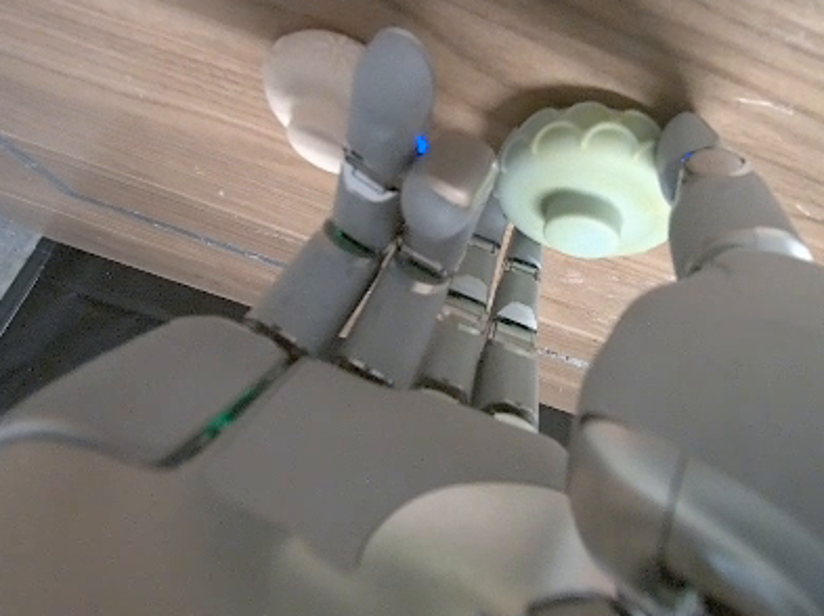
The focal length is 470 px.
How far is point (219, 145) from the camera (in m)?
0.235
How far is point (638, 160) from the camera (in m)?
0.123
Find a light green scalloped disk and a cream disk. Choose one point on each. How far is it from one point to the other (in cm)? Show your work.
Light green scalloped disk: pixel (581, 183), depth ≈ 12.9 cm
Cream disk: pixel (305, 95), depth ≈ 14.6 cm
Offset in the image plane ≈ 8.7 cm
Depth offset = 14.6 - 12.9 = 1.7 cm
Total distance = √(offset in the image plane² + depth offset²) = √(8.7² + 1.7²) = 8.9 cm
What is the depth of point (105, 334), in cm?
59.7
